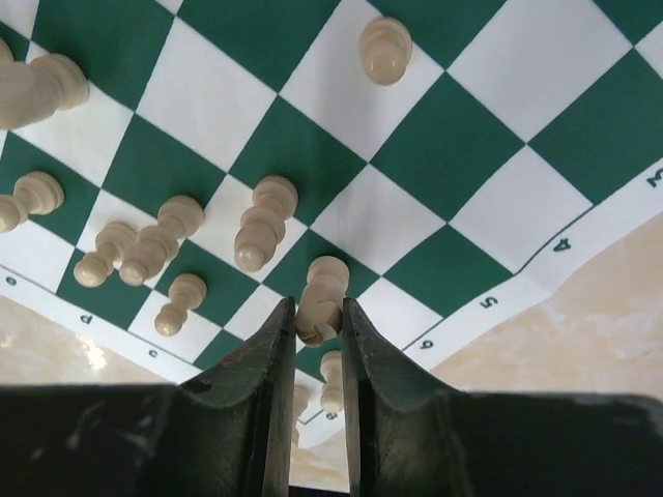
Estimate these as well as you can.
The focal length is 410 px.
Query: How broad is the smooth cream-white pawn seen at (x=275, y=199)? Tell me briefly.
Result: Roughly 15 millimetres.
Query: Q: distance between the smooth cream-white pawn seen at (x=275, y=199) and the board seen at (x=463, y=183)? Tell me briefly.
Result: Roughly 67 millimetres in a straight line.
